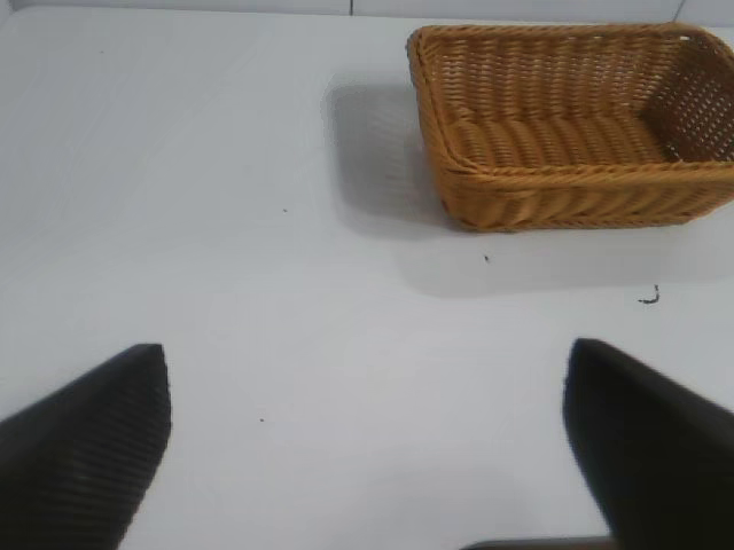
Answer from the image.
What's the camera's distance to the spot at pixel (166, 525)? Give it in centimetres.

30.6 cm

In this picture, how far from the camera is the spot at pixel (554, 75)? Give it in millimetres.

501 mm

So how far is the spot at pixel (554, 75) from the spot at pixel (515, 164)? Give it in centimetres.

9.0 cm

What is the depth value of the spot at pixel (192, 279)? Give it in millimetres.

395 mm

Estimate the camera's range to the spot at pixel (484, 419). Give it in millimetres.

355 mm

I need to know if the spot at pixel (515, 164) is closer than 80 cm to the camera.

yep

